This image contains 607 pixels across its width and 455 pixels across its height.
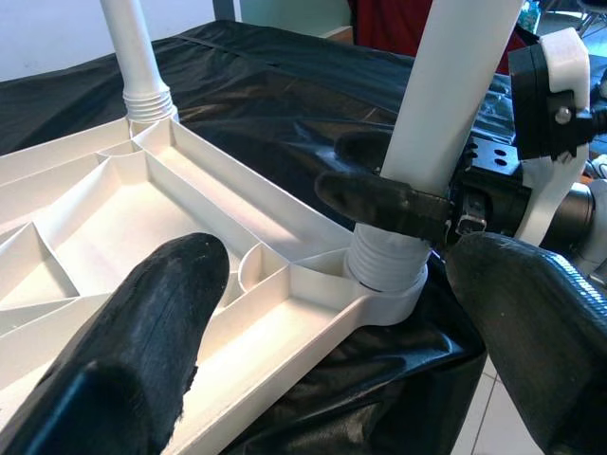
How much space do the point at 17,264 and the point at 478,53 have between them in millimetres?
310

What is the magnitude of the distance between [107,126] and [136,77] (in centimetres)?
5.9

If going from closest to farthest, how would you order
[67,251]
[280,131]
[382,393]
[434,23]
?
1. [434,23]
2. [382,393]
3. [67,251]
4. [280,131]

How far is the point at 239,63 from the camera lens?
0.626 meters

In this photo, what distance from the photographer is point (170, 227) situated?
31.0 centimetres

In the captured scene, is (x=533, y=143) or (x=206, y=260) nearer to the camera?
(x=206, y=260)

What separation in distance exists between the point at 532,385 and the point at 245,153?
0.350 metres

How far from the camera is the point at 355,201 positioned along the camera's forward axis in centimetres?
19.8

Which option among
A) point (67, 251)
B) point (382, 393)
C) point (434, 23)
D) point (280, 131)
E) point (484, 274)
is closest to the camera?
point (484, 274)

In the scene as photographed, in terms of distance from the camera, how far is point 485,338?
3.45 inches

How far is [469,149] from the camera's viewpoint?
0.199 m

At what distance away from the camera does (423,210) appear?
0.628 feet

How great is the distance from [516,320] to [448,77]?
5.04 inches

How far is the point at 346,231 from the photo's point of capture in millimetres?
262

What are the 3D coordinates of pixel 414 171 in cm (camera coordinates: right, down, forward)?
(5.5, -2.9, 19.7)

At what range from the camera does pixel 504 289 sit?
0.079 metres

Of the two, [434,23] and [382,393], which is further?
[382,393]

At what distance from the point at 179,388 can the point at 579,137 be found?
17.1 cm

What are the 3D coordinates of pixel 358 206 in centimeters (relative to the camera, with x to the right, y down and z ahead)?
(2.6, -1.1, 19.8)

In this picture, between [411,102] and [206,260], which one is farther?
[411,102]

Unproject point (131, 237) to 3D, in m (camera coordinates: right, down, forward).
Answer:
(-0.139, 0.008, 0.303)

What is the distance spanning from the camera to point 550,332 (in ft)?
0.216

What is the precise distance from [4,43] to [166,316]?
0.699 meters
